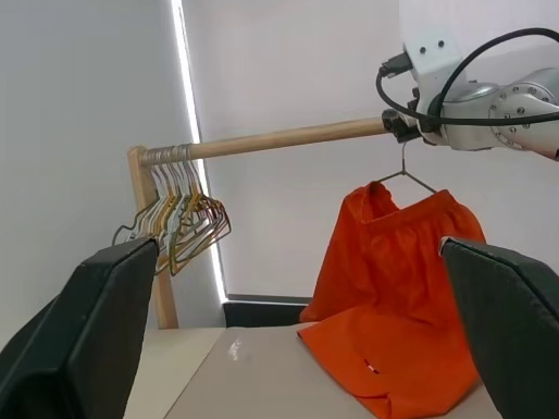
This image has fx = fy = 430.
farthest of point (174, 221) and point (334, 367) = point (174, 221)
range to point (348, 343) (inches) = 23.1
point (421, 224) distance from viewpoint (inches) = 24.2
